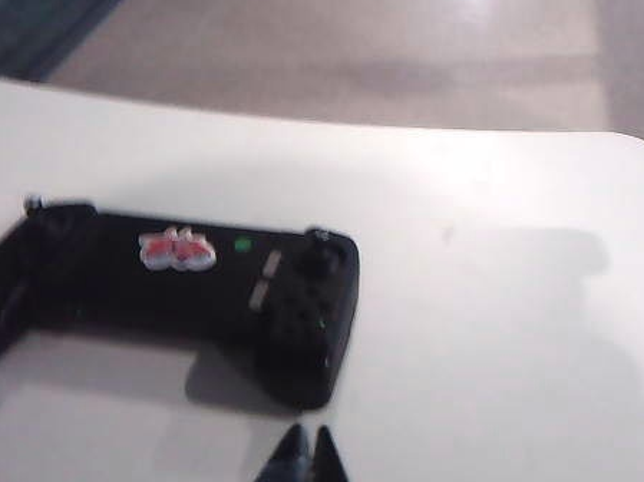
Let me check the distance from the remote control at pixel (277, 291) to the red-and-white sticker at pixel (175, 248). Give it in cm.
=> about 8.2 centimetres
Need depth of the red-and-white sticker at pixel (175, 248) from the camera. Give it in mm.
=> about 393 millimetres
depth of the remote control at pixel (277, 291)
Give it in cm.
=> about 35.0 centimetres
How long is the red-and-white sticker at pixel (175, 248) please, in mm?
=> about 43 millimetres
